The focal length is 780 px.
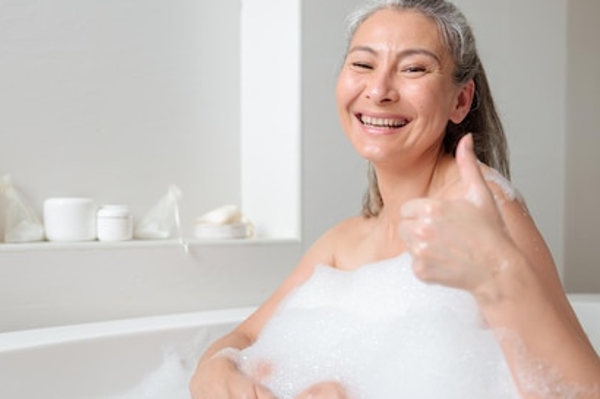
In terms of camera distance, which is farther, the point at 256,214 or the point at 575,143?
the point at 575,143

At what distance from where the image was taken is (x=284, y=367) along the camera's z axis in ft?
3.92

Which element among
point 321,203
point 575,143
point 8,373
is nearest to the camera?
point 8,373

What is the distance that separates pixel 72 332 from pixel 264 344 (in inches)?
15.4

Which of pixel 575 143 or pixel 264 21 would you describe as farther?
pixel 575 143

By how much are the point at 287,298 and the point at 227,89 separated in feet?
3.68

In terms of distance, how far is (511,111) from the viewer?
2723mm

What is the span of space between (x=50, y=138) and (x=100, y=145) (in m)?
0.14

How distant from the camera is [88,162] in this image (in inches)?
80.6

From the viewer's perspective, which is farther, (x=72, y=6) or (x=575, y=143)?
(x=575, y=143)

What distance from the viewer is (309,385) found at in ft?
3.77

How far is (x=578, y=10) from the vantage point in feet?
10.3

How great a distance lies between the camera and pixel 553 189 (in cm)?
280

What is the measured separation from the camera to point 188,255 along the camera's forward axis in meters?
1.95

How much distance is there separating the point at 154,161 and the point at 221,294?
0.44m

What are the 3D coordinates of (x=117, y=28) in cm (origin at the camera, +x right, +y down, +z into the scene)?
(-50, -47, 212)

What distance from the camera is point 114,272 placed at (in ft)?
6.02

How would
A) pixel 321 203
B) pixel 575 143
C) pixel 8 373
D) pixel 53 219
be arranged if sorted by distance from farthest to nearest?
pixel 575 143 > pixel 321 203 > pixel 53 219 > pixel 8 373

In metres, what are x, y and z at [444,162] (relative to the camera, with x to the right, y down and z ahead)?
(0.23, -0.06, 1.25)

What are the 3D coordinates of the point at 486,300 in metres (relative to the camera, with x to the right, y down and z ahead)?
(0.20, 0.11, 0.84)

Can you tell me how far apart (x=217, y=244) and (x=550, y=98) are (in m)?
1.46

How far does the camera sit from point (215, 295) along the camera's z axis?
2016mm

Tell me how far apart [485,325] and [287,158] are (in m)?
1.24
